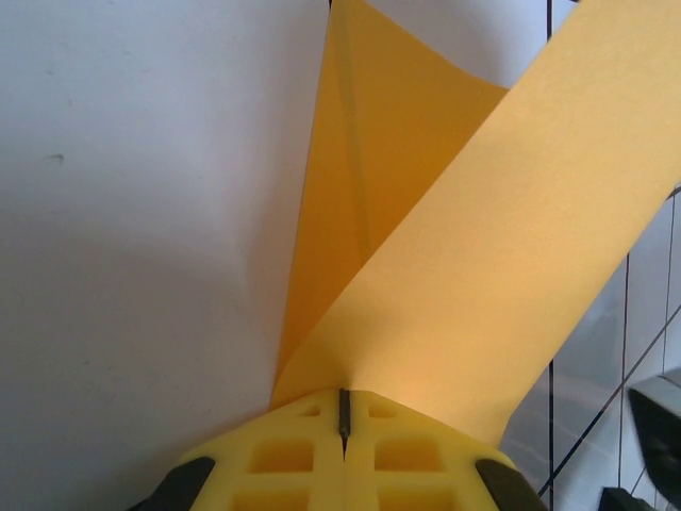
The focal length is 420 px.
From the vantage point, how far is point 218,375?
0.076 meters

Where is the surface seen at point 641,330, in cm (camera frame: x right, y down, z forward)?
(19.4, 4.6, 26.7)

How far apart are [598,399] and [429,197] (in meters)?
0.188

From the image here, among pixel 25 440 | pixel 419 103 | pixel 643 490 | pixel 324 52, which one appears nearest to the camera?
pixel 25 440

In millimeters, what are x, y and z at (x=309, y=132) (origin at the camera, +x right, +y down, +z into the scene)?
(-6, -25, 84)

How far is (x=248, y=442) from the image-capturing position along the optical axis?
0.069 meters

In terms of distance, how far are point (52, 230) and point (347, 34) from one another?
6.7cm

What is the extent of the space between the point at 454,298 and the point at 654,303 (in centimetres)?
25.1

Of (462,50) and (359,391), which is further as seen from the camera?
(462,50)

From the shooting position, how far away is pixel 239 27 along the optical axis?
7.2 centimetres

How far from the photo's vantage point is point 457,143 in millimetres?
116

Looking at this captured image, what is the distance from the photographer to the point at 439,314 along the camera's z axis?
0.113 meters

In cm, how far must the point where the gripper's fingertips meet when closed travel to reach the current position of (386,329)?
2.1

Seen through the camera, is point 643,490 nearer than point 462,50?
No

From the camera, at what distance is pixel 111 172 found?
61 mm

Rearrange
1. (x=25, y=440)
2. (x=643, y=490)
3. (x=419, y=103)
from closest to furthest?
(x=25, y=440) → (x=419, y=103) → (x=643, y=490)

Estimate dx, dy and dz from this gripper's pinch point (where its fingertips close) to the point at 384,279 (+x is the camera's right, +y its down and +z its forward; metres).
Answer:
(0.009, -0.029, 0.004)

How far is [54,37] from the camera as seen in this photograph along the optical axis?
0.181 ft

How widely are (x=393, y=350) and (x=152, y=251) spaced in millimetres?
62

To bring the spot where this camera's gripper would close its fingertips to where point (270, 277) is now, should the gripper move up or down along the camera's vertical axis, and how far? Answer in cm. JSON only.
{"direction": "up", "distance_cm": 3.0}

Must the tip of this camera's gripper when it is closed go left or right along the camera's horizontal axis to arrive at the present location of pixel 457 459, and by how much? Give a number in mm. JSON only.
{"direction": "right", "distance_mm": 17}

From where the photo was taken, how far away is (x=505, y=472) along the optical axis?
0.060 meters

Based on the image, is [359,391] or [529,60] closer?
[359,391]

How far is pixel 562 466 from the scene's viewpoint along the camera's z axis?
198 mm

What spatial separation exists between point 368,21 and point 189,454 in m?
0.091

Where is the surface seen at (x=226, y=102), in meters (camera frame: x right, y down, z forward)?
(-0.019, -0.026, 0.072)
